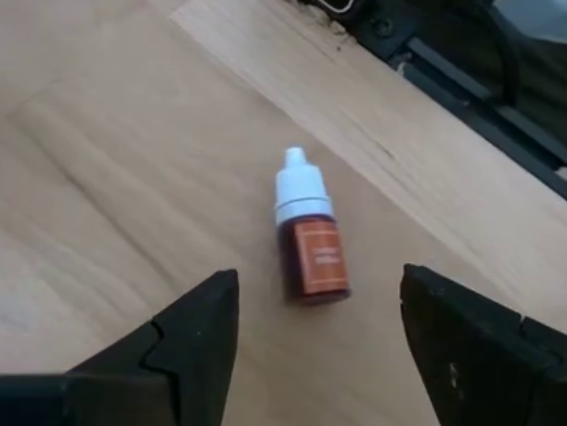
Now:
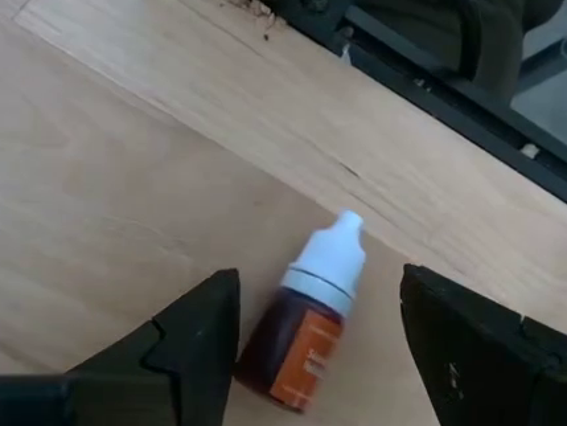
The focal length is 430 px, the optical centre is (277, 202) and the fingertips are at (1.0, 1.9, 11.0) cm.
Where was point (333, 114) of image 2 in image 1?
[382, 109]
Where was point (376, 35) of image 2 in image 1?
[432, 62]
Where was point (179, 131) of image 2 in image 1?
[258, 100]
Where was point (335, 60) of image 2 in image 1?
[391, 72]
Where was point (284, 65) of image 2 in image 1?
[349, 69]
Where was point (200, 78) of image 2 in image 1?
[282, 68]
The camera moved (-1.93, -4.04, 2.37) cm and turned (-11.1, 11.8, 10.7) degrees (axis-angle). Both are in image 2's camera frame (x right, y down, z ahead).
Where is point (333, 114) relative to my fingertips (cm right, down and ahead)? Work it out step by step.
Match in image 1: (382, 109)
Lens distortion: small
With the camera's turn undone = (382, 109) rotated by (11.1, -11.8, -10.7) degrees = (268, 10)
Disparity in y = 10 - 114 = -104 px
Pixels from centre = 10 - 202 = -192 px
Depth = (focal length * move down - pixels from centre * move ahead) / disparity = (430 * (-4.04) - (-192) * 2.37) / (-104) = (-1737.2 - (-455.04)) / (-104) = -1282.16 / (-104) = 12.3 cm
Right of the camera = (x - centre x) * depth / focal length = (333 - 277) * 12.3 / 430 = 1.6 cm
Down from the camera = (y - centre y) * depth / focal length = (114 - 202) * 12.3 / 430 = -2.5 cm
Offset = (right, down, depth) - fingertips = (1.6, -2.5, 12.3) - (1.0, 1.9, 11.0) = (0.6, -4.4, 1.3) cm
Is that point where the fingertips would close? no
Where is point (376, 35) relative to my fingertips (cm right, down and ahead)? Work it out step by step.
Match in image 1: (432, 62)
Lens distortion: small
With the camera's turn undone = (432, 62) rotated by (11.1, -11.8, -10.7) degrees = (310, -48)
Disparity in y = -48 - 35 = -83 px
Pixels from centre = -48 - 202 = -250 px
Depth = (focal length * move down - pixels from centre * move ahead) / disparity = (430 * (-4.04) - (-250) * 2.37) / (-83) = (-1737.2 - (-592.5)) / (-83) = -1144.7 / (-83) = 13.8 cm
Right of the camera = (x - centre x) * depth / focal length = (376 - 277) * 13.8 / 430 = 3.2 cm
Down from the camera = (y - centre y) * depth / focal length = (35 - 202) * 13.8 / 430 = -5.4 cm
Offset = (right, down, depth) - fingertips = (3.2, -5.4, 13.8) - (1.0, 1.9, 11.0) = (2.2, -7.3, 2.8) cm
Is that point where the fingertips would close? no
